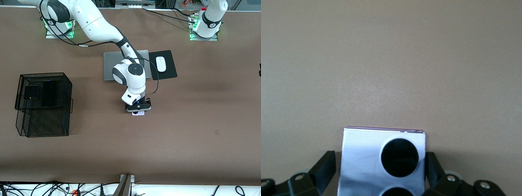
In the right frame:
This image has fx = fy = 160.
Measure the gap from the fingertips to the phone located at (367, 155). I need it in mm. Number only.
25
